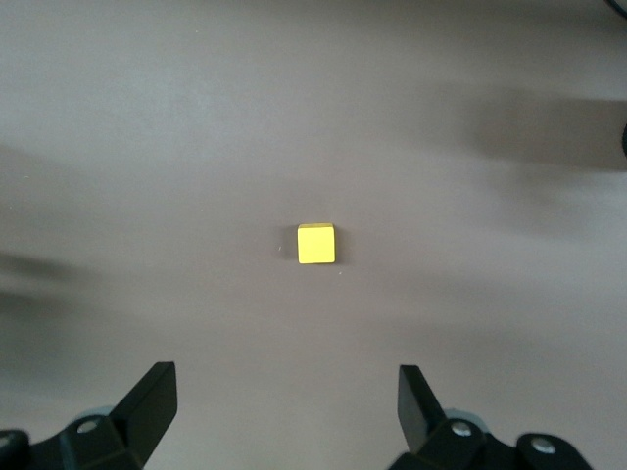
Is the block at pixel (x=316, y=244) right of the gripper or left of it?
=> Right
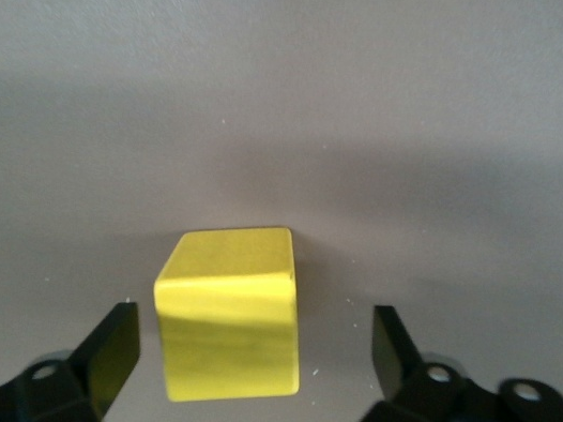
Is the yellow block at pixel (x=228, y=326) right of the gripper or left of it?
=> Left
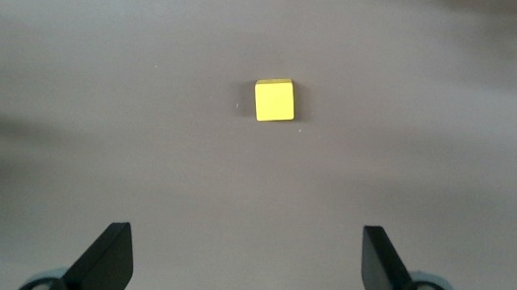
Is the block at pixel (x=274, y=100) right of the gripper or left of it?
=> Right
